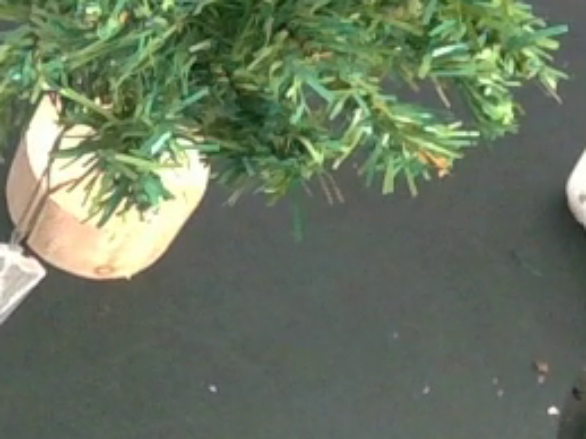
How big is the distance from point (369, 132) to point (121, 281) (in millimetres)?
184

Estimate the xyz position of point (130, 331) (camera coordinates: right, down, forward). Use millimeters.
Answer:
(-81, 55, 440)

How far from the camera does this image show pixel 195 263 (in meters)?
0.476

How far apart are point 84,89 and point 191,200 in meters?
0.196

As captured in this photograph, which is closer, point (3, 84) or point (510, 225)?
point (3, 84)

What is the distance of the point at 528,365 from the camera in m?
0.540

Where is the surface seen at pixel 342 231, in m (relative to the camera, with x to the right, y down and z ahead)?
(0.027, 0.006, 0.531)

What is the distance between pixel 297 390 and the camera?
0.466 meters

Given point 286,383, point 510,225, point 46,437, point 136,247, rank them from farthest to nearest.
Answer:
point 510,225, point 286,383, point 136,247, point 46,437

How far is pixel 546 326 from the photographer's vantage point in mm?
561

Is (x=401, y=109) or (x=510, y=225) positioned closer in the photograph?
(x=401, y=109)

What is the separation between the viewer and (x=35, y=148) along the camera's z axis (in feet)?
1.340

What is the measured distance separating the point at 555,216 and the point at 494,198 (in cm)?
4.6

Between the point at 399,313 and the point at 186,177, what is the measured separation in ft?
0.517

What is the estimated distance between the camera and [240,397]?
44.9 centimetres

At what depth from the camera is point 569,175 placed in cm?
64.1

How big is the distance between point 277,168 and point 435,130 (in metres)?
0.096

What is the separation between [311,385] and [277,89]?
27.9 centimetres

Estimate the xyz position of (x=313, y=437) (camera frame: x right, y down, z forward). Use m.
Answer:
(0.008, 0.106, 0.457)

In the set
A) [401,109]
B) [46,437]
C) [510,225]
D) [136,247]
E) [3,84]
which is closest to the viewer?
[3,84]

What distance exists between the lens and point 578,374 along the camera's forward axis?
1.814ft

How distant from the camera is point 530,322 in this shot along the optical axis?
558 mm

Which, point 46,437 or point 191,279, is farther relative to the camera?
point 191,279
